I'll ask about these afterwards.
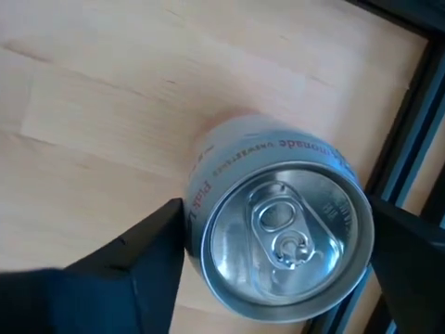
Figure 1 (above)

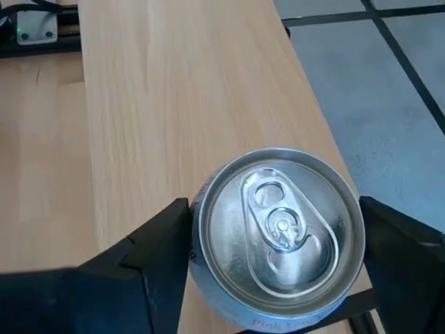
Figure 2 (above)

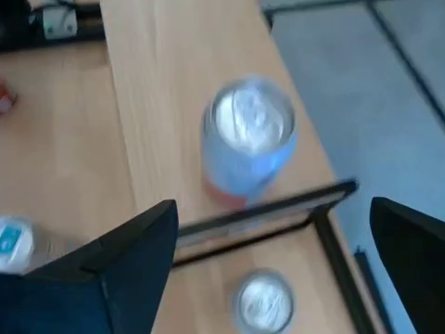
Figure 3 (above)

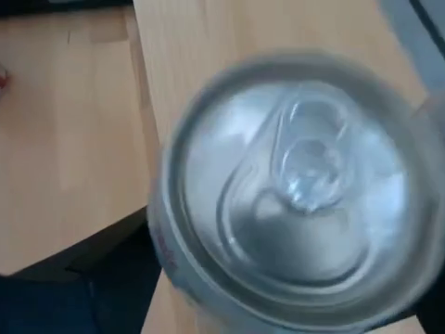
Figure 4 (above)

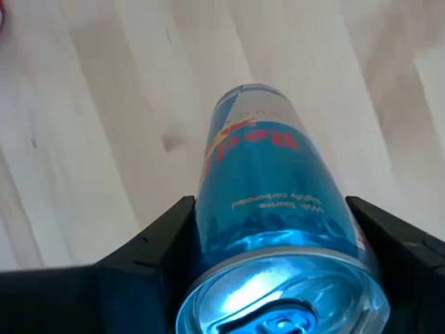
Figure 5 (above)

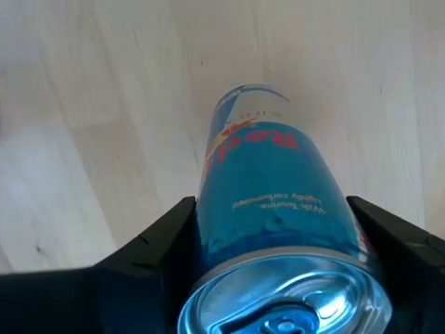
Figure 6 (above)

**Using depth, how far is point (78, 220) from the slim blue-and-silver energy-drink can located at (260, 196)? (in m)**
0.204m

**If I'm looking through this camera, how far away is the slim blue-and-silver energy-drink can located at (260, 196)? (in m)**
0.076m

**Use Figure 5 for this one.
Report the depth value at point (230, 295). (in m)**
0.072m

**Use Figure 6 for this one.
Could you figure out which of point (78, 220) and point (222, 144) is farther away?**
point (78, 220)

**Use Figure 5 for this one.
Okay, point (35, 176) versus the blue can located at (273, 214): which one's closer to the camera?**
the blue can located at (273, 214)

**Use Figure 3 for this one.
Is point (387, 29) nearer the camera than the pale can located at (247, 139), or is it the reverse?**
the pale can located at (247, 139)

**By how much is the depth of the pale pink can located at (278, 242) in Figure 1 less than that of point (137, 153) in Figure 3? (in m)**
0.213m

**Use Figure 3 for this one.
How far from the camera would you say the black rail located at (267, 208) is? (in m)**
0.255m

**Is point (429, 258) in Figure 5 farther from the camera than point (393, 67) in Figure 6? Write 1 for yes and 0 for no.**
0

